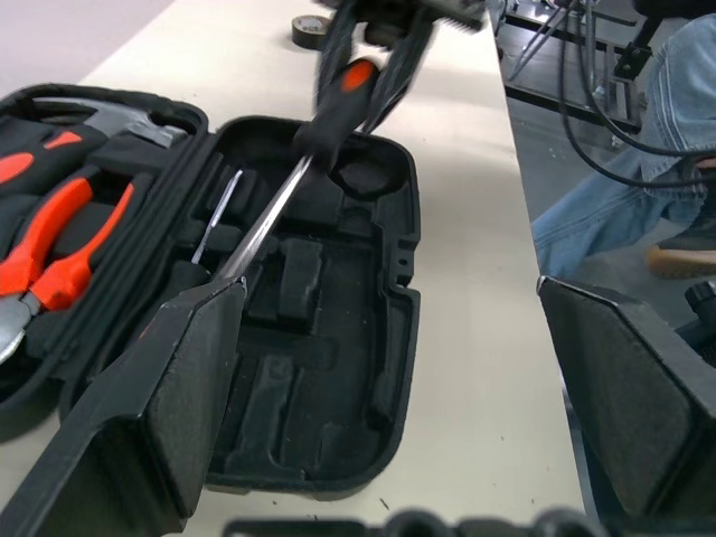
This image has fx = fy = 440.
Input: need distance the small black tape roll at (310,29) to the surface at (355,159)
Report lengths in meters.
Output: about 0.233 meters
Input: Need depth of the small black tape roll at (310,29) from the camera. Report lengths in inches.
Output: about 18.4 inches
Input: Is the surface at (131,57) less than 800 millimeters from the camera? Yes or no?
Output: yes
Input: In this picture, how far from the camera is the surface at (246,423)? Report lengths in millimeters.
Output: about 181 millimeters
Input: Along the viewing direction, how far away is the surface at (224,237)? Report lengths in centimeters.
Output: about 24.5 centimeters
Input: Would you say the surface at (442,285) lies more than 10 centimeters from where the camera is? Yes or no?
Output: yes
